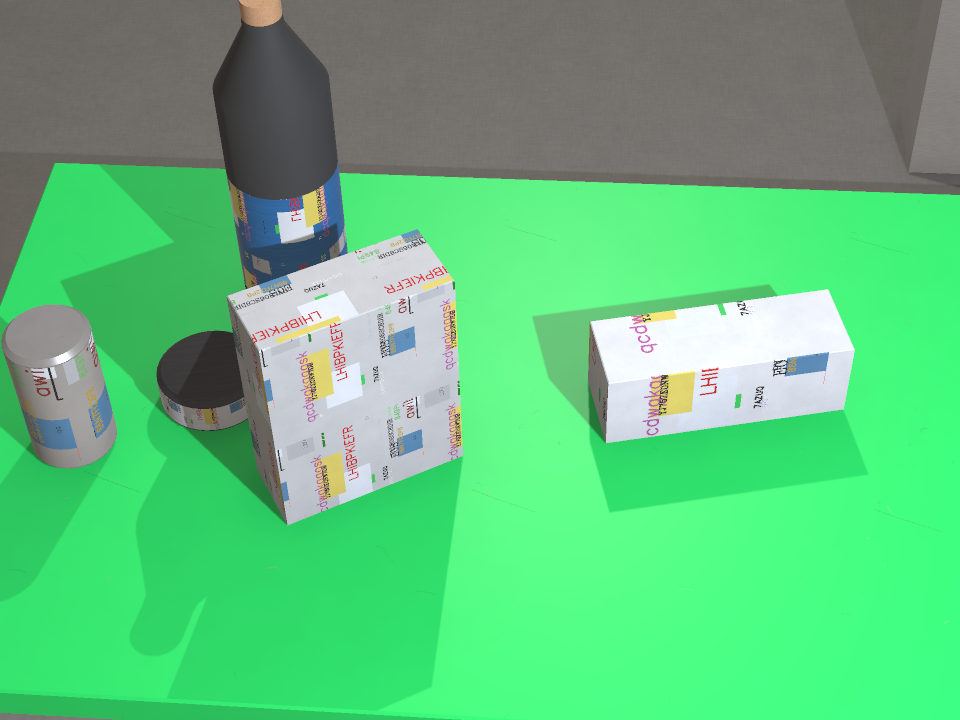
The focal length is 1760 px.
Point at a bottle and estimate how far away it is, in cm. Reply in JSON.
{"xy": [278, 148], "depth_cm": 131.8}
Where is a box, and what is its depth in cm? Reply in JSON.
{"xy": [350, 374], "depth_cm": 125.2}
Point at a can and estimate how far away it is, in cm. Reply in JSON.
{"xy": [202, 382], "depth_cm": 138.8}
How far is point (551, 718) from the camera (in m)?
1.210
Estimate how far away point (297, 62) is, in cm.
129.6
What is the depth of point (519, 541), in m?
1.316
